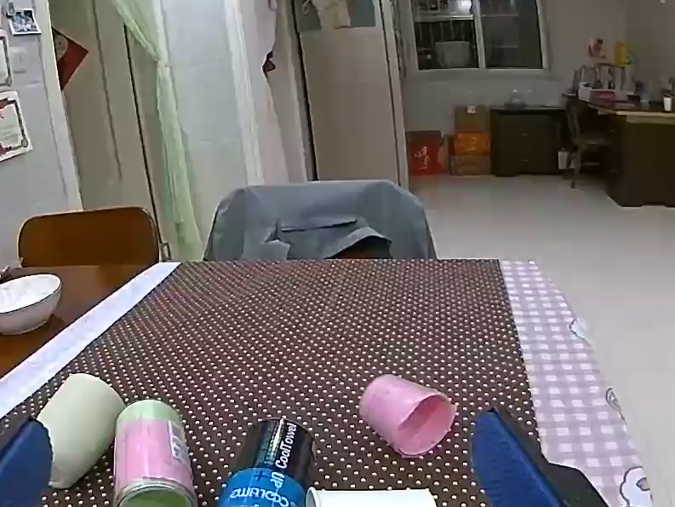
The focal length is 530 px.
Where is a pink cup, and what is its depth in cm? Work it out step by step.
Position in the image: (408, 412)
Edge pixels: (382, 436), (427, 388)
Size in pixels = √((427 − 382)² + (436 − 388)²) = 66 px
Physical size ≈ 5.9 cm
Depth = focal length × physical size ÷ size in pixels = 530 × 5.9 ÷ 66 = 47.4 cm
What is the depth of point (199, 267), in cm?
100.5
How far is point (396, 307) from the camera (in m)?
0.742
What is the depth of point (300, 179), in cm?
366.3
